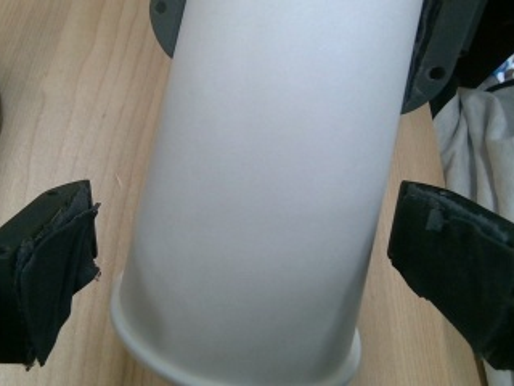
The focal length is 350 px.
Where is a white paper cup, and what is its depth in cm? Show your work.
Pixel: (238, 287)
Opposite edges: (150, 166), (379, 207)
Size in the image = sqrt((379 - 150)^2 + (207 - 166)^2) = 233 px
Actual size: about 5.3 cm
Distance from the camera = focal length * actual size / size in the image = 350 * 5.3 / 233 = 8.0 cm
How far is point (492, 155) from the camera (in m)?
0.225
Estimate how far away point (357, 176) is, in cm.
7.2
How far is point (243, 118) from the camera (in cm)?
7.0
